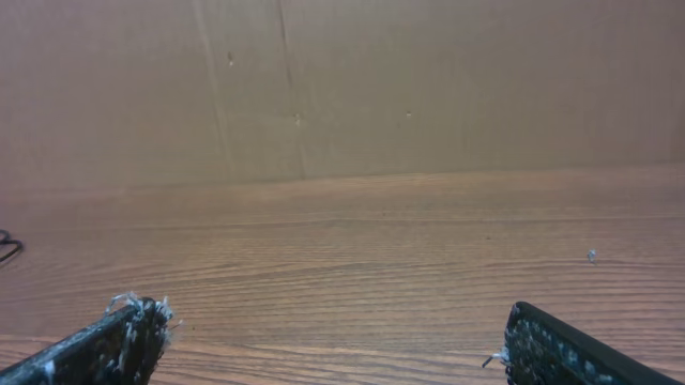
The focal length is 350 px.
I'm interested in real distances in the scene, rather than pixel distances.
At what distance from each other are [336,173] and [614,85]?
0.462 metres

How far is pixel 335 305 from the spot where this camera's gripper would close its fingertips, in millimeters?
272

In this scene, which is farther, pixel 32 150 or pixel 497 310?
pixel 32 150

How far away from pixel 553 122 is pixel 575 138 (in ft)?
0.153

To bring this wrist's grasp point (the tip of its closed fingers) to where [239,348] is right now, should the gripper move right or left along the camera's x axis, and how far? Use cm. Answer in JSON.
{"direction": "left", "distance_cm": 9.2}

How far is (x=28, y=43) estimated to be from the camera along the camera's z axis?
0.624m

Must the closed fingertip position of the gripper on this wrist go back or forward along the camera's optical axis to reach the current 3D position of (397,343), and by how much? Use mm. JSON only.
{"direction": "forward", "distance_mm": 210}

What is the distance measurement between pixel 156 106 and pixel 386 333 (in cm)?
57.8

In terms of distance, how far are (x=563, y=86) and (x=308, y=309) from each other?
50.9 cm

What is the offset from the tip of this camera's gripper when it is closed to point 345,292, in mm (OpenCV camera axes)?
(6, 74, 276)

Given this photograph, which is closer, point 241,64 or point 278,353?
point 278,353

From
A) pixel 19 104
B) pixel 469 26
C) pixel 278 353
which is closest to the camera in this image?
pixel 278 353

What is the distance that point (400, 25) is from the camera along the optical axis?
0.532m

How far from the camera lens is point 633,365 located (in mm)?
62

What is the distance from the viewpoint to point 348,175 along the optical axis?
2.120 ft

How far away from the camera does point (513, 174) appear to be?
0.581 metres

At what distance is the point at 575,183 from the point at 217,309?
537mm

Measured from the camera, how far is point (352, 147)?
0.623 metres

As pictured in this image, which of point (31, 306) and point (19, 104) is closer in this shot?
point (31, 306)

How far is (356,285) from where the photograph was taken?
37.9cm

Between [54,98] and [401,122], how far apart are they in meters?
0.664

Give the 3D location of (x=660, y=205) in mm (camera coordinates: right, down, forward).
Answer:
(420, 19, 450)

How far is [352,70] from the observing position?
22.43 inches

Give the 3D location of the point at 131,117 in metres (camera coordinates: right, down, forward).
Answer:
(-0.397, -0.141, 0.656)

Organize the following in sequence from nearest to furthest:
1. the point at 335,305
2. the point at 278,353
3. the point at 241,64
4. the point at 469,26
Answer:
the point at 278,353, the point at 335,305, the point at 469,26, the point at 241,64

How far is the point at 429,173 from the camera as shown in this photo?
2.026 feet

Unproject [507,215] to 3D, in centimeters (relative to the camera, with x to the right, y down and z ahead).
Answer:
(22.9, 3.3, 47.1)
